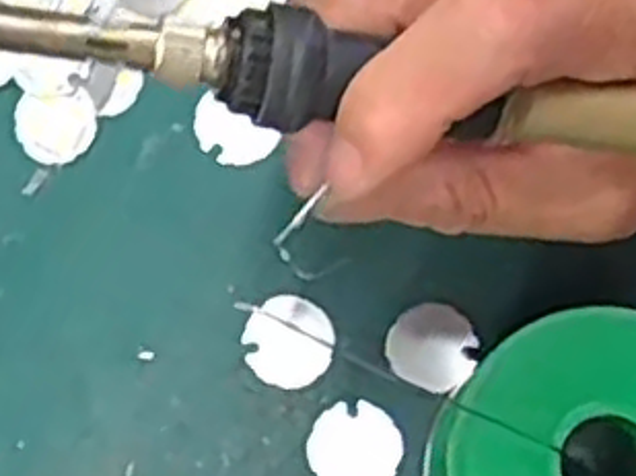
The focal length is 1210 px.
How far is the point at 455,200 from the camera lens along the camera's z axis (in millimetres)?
247

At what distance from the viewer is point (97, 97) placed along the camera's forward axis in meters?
0.354

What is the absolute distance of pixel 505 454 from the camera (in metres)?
0.271

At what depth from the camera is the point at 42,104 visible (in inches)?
13.86

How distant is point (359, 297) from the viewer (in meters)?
0.346

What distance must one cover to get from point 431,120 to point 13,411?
184mm

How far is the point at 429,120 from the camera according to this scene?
20.6 centimetres

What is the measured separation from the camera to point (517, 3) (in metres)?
0.201

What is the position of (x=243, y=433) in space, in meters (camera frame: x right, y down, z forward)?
(-0.021, 0.054, 0.338)

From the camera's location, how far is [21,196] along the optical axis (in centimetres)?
35.2

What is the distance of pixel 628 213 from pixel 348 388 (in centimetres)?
11.2

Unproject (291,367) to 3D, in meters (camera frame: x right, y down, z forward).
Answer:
(-0.009, 0.043, 0.403)

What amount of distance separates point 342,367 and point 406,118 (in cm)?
14.6

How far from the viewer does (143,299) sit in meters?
0.346

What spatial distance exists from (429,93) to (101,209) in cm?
17.0

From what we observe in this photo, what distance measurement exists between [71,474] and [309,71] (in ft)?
0.557

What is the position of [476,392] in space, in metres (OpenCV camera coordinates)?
(0.035, 0.035, 0.275)
